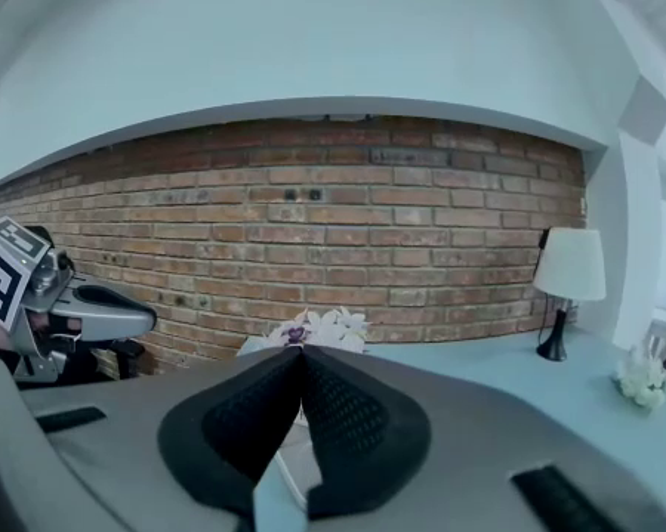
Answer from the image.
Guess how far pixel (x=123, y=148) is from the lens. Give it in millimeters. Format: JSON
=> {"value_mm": 554}
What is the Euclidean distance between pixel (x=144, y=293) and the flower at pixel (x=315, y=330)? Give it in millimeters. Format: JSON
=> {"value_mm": 715}
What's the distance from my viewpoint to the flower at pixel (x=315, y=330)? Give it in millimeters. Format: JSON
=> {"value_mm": 349}
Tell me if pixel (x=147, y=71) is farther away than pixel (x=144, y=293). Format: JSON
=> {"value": false}
